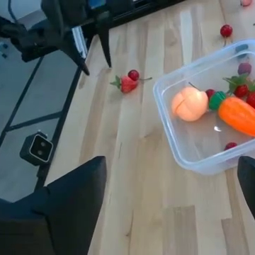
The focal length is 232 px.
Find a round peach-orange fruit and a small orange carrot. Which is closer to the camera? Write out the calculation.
Round peach-orange fruit: at (190, 103), depth ≈ 33.6 cm
Small orange carrot: at (242, 117), depth ≈ 29.9 cm
Comparison: 29.9 < 33.6
Answer: small orange carrot
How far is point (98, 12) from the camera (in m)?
0.362
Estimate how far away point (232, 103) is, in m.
0.310
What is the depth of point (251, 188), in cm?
9.5
